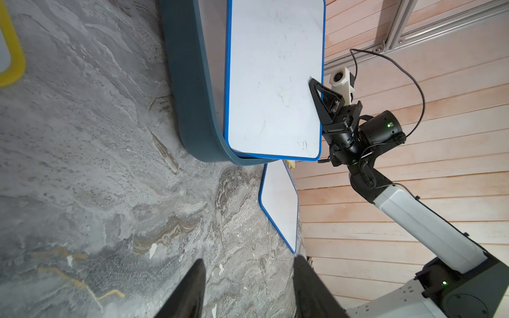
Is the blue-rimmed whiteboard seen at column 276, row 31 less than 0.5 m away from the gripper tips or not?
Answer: Yep.
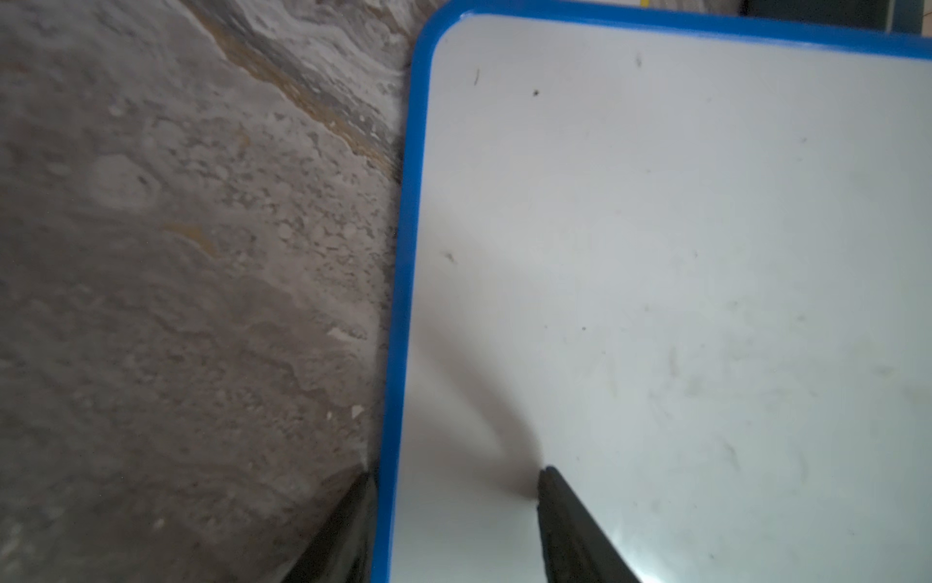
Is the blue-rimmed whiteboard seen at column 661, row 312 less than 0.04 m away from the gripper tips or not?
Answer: Nope.
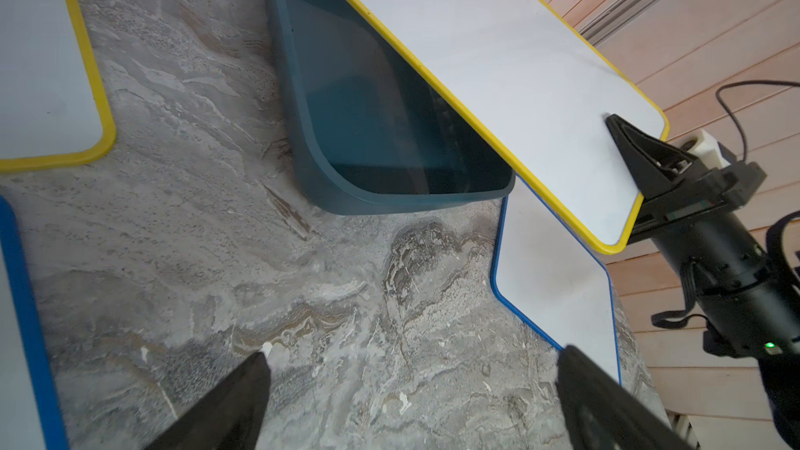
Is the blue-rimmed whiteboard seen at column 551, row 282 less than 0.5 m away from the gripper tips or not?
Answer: Yep.
